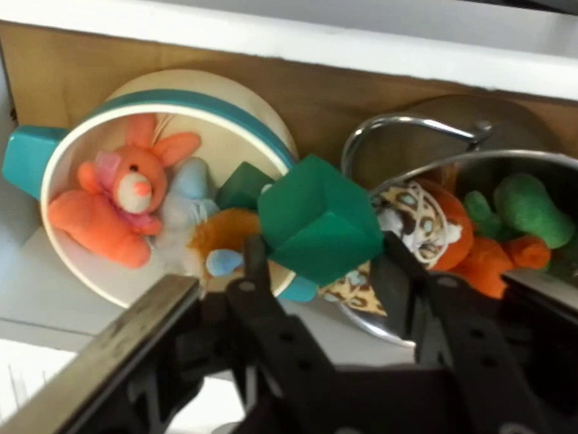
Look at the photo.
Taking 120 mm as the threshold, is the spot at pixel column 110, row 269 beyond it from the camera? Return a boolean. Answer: true
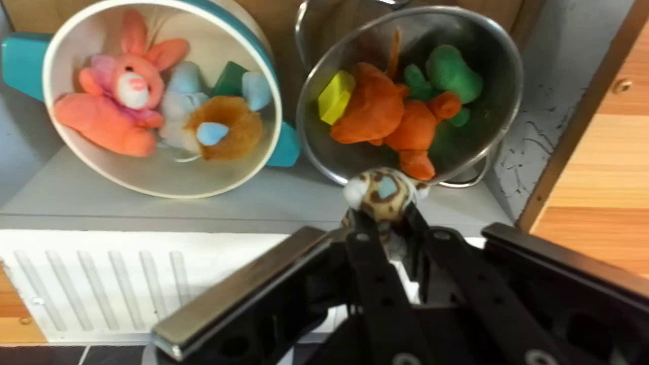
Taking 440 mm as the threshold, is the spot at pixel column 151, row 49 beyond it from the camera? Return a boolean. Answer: false
